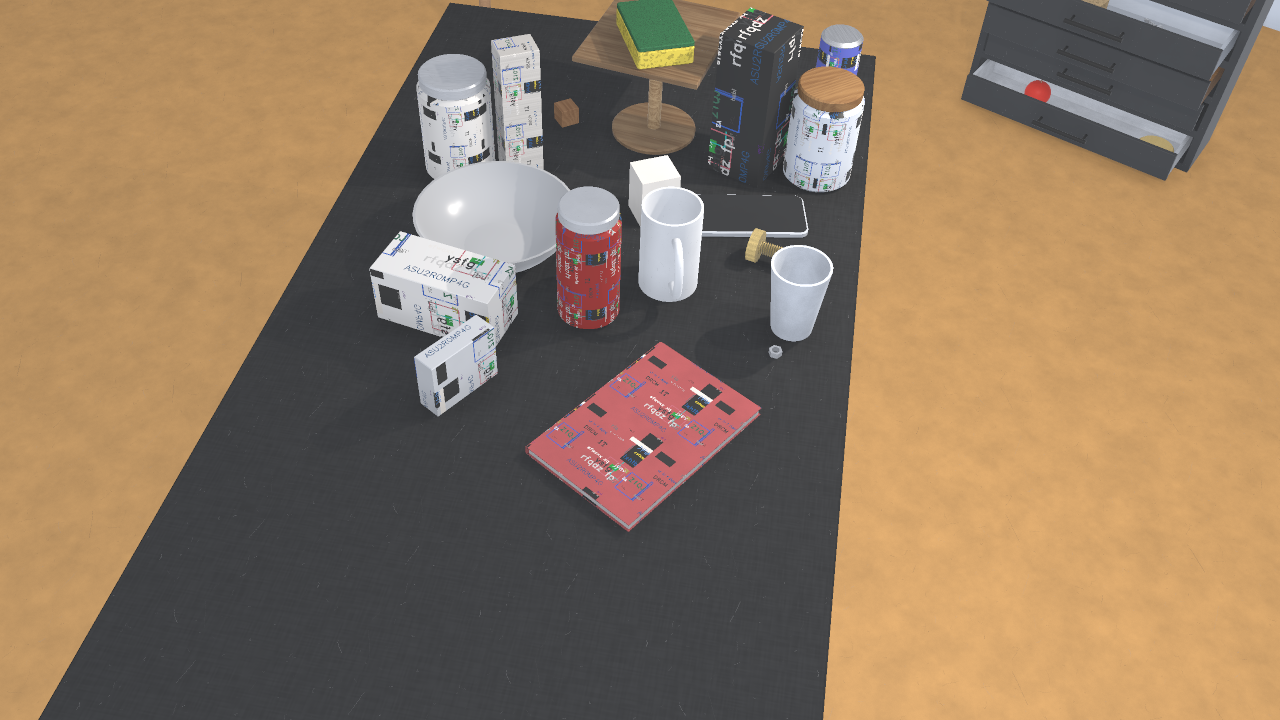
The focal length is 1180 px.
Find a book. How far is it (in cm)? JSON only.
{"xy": [643, 434], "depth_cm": 118.2}
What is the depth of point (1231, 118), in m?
2.959
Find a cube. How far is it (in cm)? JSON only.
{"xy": [566, 112], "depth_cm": 154.0}
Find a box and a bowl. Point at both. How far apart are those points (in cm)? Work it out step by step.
Box: at (518, 99), depth ≈ 139.1 cm
Bowl: at (493, 211), depth ≈ 141.8 cm
Offset across the image ≈ 13.3 cm
Depth offset = 141.8 − 139.1 = 2.7 cm
Distance = √(offset across the image² + depth offset²) = √(13.3² + 2.7²) = 13.6 cm
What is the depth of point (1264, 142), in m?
2.892
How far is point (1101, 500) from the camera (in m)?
2.115
